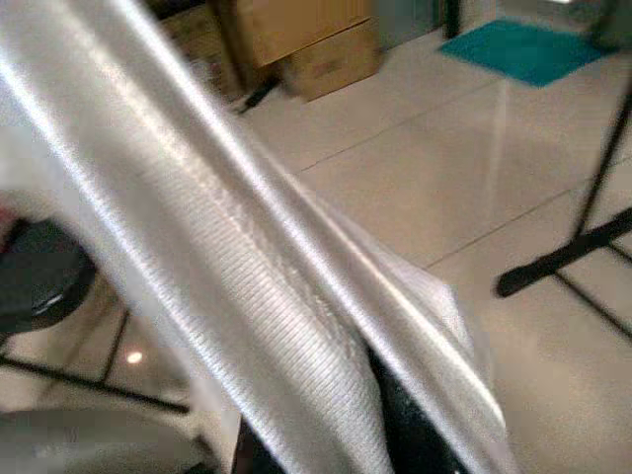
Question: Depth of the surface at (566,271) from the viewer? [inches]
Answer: The camera is 34 in from the surface at (566,271).

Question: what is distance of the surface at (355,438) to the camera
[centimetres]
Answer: The surface at (355,438) sits about 6 cm away.

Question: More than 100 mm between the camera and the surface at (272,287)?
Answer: no

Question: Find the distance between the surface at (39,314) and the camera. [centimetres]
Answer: Maybe 64 cm.

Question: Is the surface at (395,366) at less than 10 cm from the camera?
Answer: yes

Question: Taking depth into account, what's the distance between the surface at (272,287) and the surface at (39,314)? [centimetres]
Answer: Roughly 73 cm in a straight line.

